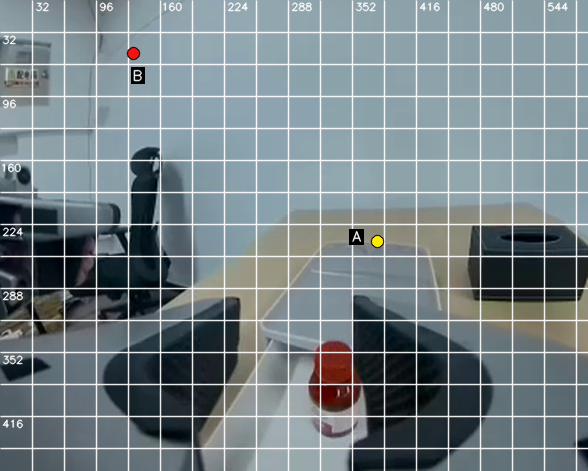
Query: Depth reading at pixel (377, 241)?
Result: 65.5 cm
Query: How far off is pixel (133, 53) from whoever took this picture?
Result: 119.8 cm
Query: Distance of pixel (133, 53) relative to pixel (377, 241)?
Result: 205.5 cm
